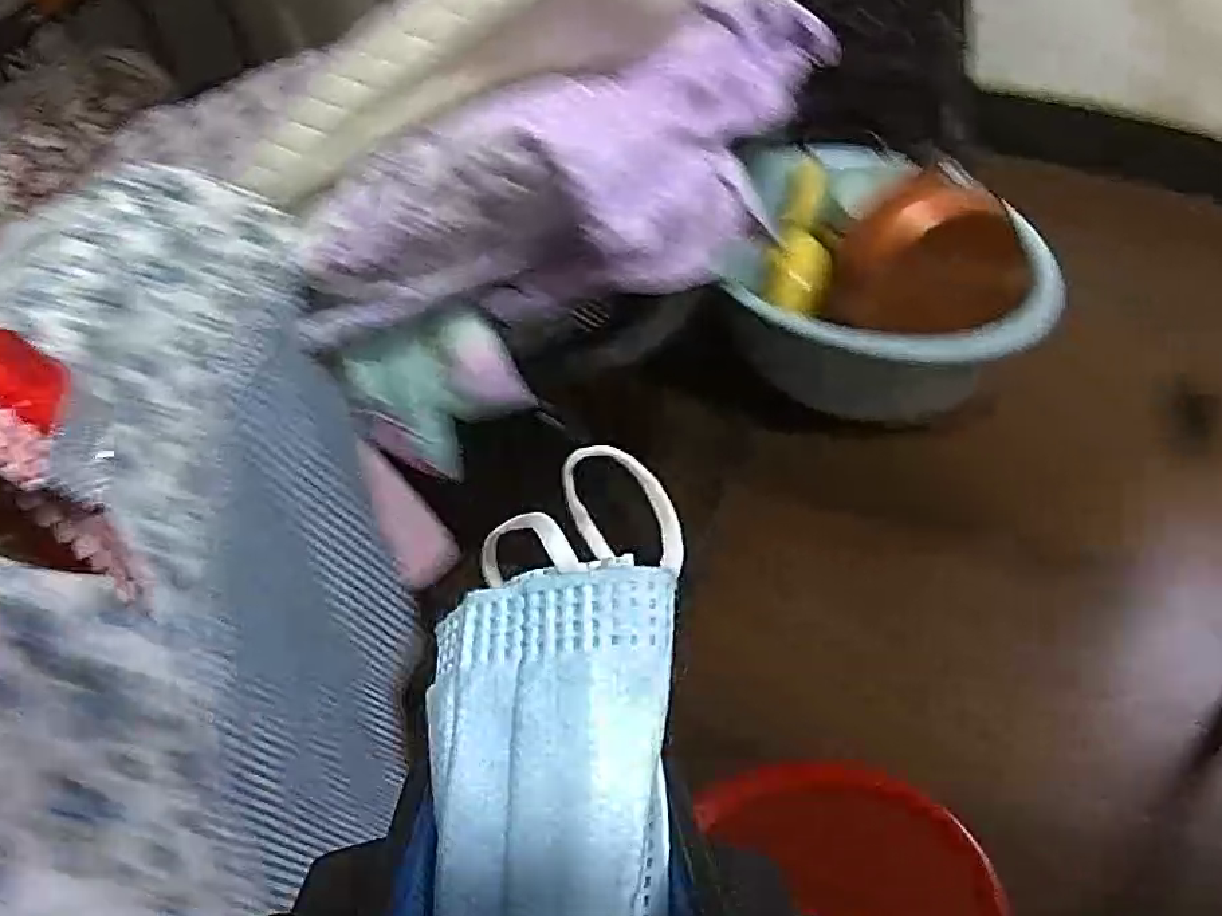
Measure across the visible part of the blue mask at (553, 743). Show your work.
Physical size ≈ 2.9 cm
Opposite edges: (429, 739), (660, 748)
Size in pixels = √((660 - 429)² + (748 - 739)²) = 231 px
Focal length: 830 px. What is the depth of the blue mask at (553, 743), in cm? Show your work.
Depth = focal length · physical size / size in pixels = 830 · 2.9 / 231 = 10.4 cm
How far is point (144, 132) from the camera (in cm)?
125.1
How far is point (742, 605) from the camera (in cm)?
72.1
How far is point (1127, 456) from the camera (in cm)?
70.6
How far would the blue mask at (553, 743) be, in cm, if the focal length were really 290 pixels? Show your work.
Depth = focal length · physical size / size in pixels = 290 · 2.9 / 231 = 3.6 cm
